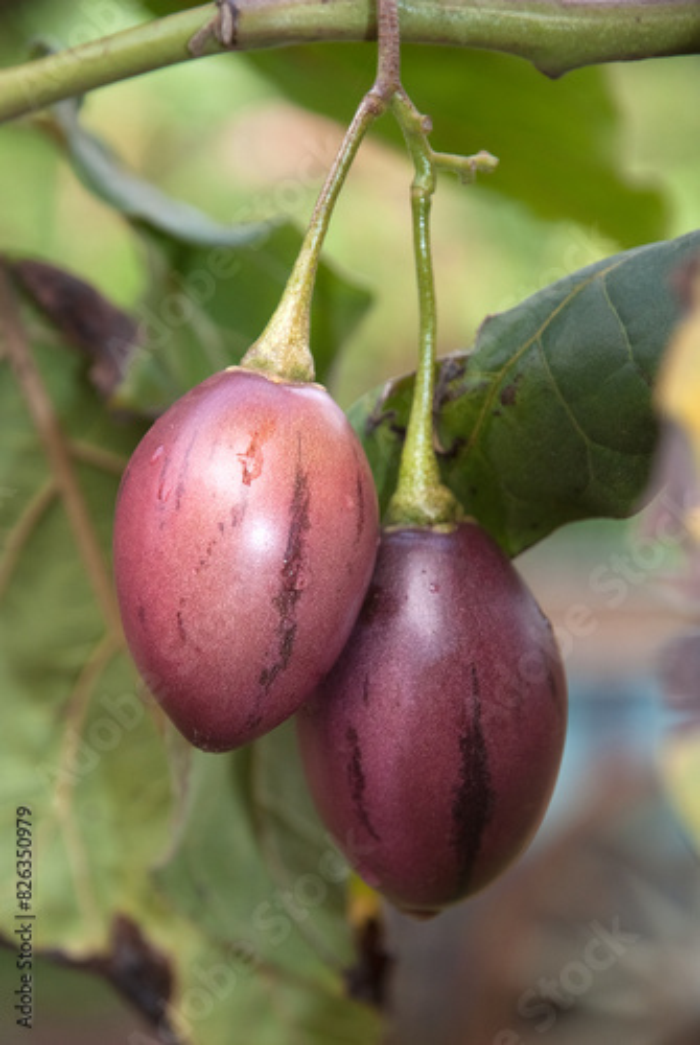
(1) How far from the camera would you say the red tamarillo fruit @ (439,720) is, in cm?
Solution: about 31.1 centimeters
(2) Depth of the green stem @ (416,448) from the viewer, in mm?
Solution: about 331 millimeters
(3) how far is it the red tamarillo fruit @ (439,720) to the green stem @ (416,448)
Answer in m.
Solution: about 0.046 meters
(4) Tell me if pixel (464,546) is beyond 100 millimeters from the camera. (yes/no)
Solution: yes
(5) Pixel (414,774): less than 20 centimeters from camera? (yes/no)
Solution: no
